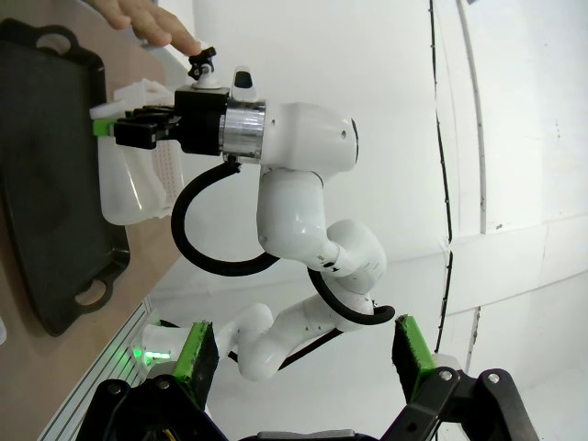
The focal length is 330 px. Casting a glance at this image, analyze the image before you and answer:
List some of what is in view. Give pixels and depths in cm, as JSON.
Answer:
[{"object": "flask", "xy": [133, 188], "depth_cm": 42.1}]

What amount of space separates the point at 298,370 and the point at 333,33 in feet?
5.621

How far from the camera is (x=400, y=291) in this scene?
1646mm

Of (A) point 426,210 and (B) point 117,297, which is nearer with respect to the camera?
(B) point 117,297

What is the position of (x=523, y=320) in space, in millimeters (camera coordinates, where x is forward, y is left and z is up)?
(1764, -1512, -628)

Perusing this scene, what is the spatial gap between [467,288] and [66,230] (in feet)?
6.014

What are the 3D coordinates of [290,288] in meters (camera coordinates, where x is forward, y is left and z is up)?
(1.634, 0.014, -0.314)

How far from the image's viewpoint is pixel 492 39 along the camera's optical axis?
1.300 m

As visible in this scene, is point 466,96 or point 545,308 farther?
point 545,308

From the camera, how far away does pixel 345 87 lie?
1.351 meters

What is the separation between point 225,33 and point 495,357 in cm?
245.9

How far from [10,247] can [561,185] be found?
2.307m

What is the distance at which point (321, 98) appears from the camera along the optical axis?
1361mm

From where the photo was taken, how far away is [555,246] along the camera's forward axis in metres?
1.628

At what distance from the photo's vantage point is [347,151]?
41.3 cm

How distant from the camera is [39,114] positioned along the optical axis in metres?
0.339

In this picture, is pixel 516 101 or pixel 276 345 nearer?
pixel 276 345

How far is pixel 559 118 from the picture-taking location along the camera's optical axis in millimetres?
1413
